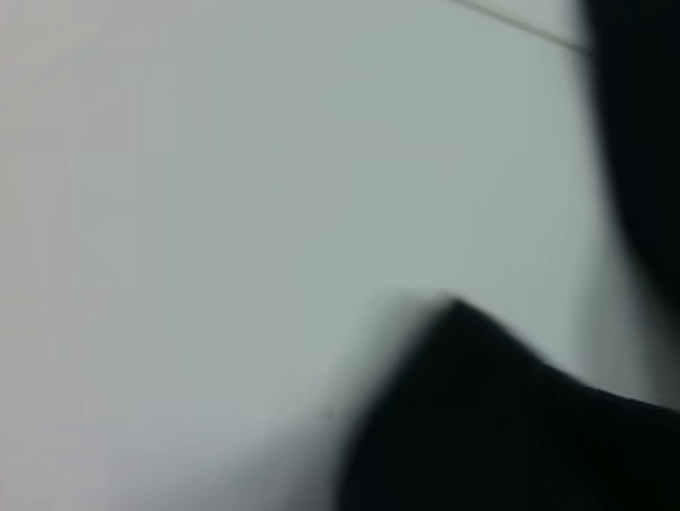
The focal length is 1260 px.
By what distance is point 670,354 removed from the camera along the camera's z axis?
12.72 inches

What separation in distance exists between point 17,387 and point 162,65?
0.100m

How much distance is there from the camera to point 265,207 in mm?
290

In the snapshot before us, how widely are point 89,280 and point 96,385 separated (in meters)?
0.025

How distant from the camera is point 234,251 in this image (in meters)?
0.277

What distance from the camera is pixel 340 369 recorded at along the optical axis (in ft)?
0.886

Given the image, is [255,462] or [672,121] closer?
[255,462]

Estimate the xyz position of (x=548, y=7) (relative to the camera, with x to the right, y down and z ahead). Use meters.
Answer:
(0.066, -0.078, 0.396)

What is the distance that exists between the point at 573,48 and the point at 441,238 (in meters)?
0.111

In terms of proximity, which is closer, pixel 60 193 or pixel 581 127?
pixel 60 193

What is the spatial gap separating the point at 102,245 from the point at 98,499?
5.8 centimetres

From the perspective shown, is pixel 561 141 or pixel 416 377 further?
pixel 561 141

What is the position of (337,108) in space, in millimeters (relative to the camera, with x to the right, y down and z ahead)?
(-1, -38, 323)

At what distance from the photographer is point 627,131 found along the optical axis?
1.219 feet

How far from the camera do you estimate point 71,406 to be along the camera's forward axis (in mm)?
237

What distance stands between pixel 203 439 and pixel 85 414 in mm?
23

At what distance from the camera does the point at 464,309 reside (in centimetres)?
29.4

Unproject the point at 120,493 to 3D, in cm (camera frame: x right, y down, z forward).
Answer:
(-4.0, 4.3, 23.1)

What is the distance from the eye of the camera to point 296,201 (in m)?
0.295

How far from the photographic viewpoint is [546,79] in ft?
1.225

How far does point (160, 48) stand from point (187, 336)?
0.084m
